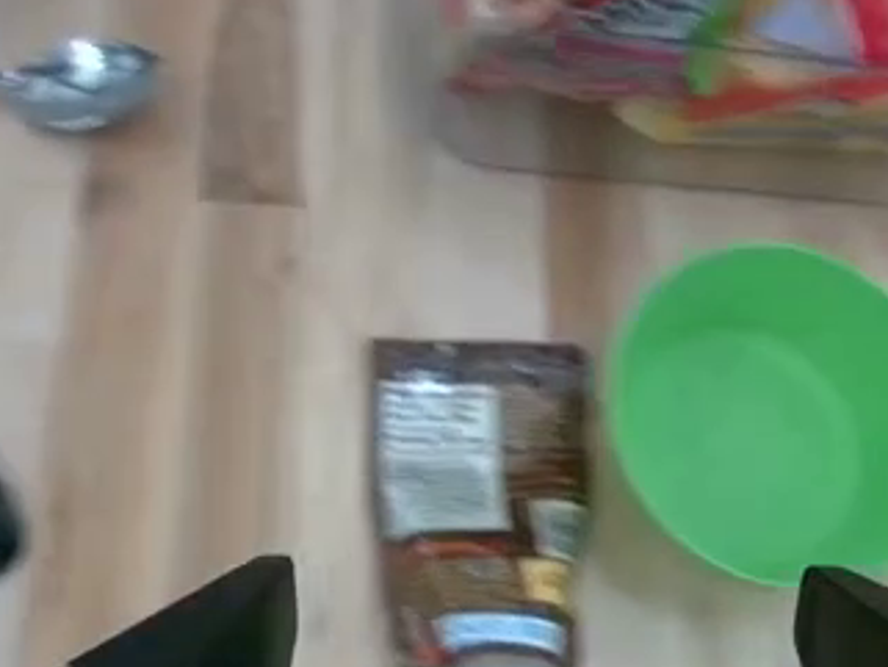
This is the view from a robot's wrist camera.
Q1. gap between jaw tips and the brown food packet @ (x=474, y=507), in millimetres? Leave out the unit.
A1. 193

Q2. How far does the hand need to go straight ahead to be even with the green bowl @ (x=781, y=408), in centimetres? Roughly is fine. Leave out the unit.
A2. 22

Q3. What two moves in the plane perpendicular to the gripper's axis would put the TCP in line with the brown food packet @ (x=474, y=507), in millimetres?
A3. left by 9 and down by 70

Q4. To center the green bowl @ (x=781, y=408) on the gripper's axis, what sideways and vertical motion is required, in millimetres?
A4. right by 106 and down by 49

